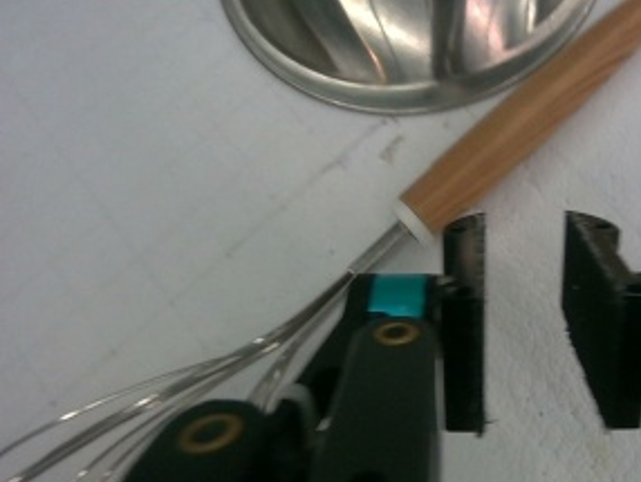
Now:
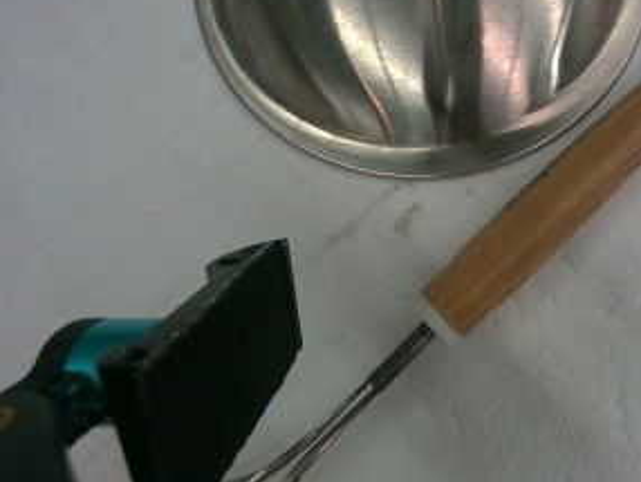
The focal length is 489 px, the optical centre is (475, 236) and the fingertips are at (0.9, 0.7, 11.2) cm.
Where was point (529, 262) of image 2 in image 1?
[491, 169]
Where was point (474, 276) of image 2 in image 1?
[442, 178]
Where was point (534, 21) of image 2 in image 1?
out of view
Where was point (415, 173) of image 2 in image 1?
[400, 108]
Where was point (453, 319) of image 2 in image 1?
[423, 213]
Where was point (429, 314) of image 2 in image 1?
[403, 213]
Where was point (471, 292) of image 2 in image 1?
[440, 190]
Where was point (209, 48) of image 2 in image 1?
[226, 9]
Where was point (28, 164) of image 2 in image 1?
[71, 109]
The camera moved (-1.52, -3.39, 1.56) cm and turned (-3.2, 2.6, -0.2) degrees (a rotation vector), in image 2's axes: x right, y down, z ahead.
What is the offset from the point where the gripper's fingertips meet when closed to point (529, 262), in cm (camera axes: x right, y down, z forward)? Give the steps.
In image 1: (491, 169)
Lens distortion: small
Corrected for the turn = (491, 169) rotated by (3.2, -2.6, 0.2) degrees = (469, 141)
Shift in y = 141 - 262 = -121 px
Pixels from centre = 141 - 236 = -95 px
Depth = (focal length · move down - pixels from centre · move ahead) / shift = (489 · (-3.39) - (-95) · 1.56) / (-121) = (-1657.71 - (-148.2)) / (-121) = -1509.51 / (-121) = 12.5 cm
Right of the camera = (x - centre x) · depth / focal length = (529 - 475) · 12.5 / 489 = 1.4 cm
Down from the camera = (y - centre y) · depth / focal length = (262 - 236) · 12.5 / 489 = 0.7 cm
From the fingertips = (right, down, depth) - fingertips = (1.4, 0.7, 12.5) - (0.9, 0.7, 11.2) = (0.5, 0.0, 1.3) cm
Would closing now pinch that exact spot? maybe
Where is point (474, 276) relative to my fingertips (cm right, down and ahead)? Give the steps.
In image 1: (442, 178)
Lens distortion: small
Corrected for the turn = (442, 178) rotated by (3.2, -2.6, 0.2) degrees = (420, 150)
Shift in y = 150 - 276 = -126 px
Pixels from centre = 150 - 236 = -86 px
Depth = (focal length · move down - pixels from centre · move ahead) / shift = (489 · (-3.39) - (-86) · 1.56) / (-126) = (-1657.71 - (-134.16)) / (-126) = -1523.55 / (-126) = 12.1 cm
Right of the camera = (x - centre x) · depth / focal length = (474 - 475) · 12.1 / 489 = 0.0 cm
Down from the camera = (y - centre y) · depth / focal length = (276 - 236) · 12.1 / 489 = 1.0 cm
From the fingertips = (right, down, depth) - fingertips = (0.0, 1.0, 12.1) - (0.9, 0.7, 11.2) = (-0.9, 0.3, 0.9) cm
Would closing now pinch that exact spot? maybe
